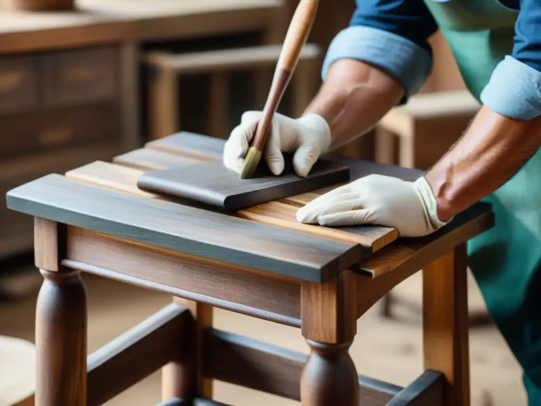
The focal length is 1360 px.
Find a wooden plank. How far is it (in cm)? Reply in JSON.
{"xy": [185, 228], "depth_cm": 160.8}
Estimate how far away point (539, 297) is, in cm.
197.0
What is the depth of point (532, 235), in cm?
197.5
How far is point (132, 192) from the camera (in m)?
1.74
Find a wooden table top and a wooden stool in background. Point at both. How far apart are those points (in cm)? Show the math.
Wooden table top: at (224, 230), depth ≈ 160.9 cm
Wooden stool in background: at (422, 152), depth ≈ 269.7 cm
Gap in the image plane ≈ 38.1 cm
Depth gap = 269.7 - 160.9 = 108.8 cm
Distance = √(gap in the image plane² + depth gap²) = √(38.1² + 108.8²) = 115.3 cm
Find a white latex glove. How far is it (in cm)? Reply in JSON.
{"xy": [378, 206], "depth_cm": 164.4}
